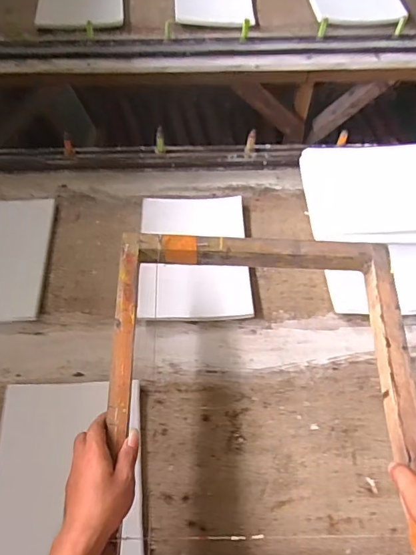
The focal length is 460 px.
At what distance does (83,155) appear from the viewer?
92.3 centimetres

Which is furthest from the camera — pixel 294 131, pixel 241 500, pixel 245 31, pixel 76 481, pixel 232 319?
pixel 294 131

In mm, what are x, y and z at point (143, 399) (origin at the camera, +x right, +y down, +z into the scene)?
(-101, 190, 694)

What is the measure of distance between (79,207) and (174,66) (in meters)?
0.442

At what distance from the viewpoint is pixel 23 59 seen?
43.93 inches

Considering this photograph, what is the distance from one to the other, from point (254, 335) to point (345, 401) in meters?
0.175

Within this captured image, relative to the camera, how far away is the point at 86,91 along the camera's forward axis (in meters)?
1.885

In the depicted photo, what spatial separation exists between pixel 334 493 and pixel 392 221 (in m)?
0.496

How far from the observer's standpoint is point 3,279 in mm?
770

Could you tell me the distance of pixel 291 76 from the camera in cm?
119.7

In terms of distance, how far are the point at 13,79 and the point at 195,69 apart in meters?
0.563

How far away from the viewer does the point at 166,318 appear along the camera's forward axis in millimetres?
768

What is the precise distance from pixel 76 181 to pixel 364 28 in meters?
0.751

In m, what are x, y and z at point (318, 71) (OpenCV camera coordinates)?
(0.260, -0.493, 1.199)

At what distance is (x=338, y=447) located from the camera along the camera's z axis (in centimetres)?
68.5

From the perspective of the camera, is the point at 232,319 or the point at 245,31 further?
the point at 245,31

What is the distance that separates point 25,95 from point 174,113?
46.4 centimetres

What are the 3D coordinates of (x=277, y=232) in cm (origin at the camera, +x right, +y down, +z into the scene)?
(13.0, -8.2, 90.8)

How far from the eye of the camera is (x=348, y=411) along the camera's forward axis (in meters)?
0.716

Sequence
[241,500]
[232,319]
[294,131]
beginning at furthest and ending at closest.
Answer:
[294,131] > [232,319] > [241,500]

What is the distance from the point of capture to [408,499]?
20.39 inches

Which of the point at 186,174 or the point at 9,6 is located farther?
the point at 9,6

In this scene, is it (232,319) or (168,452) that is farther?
(232,319)
